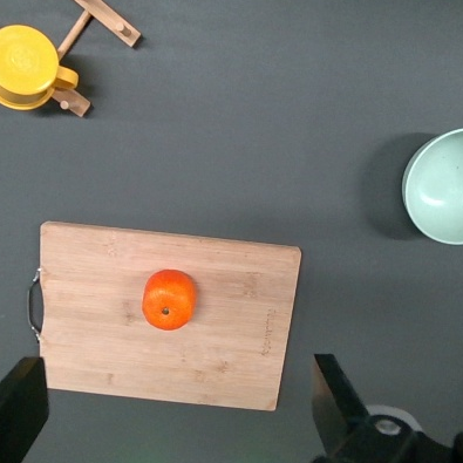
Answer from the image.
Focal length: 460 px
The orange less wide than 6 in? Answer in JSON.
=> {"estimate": true}
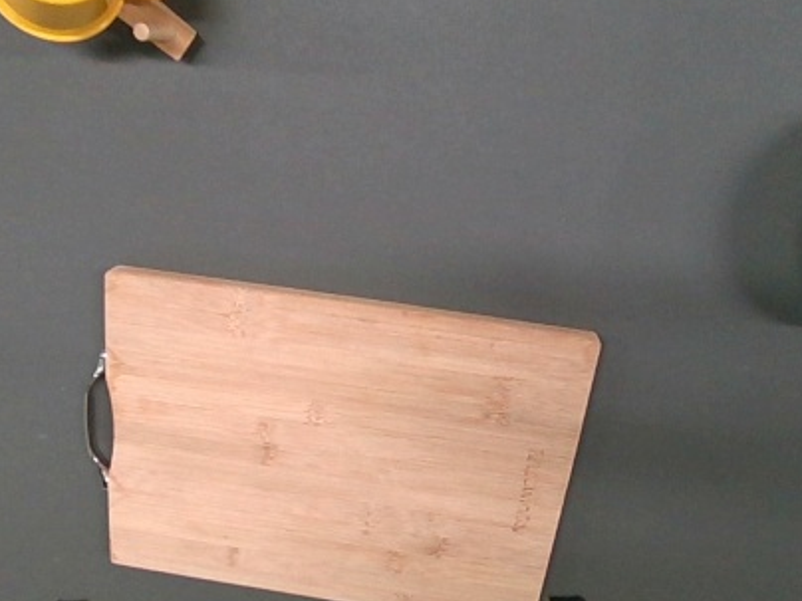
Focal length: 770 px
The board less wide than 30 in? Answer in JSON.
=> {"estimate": true}
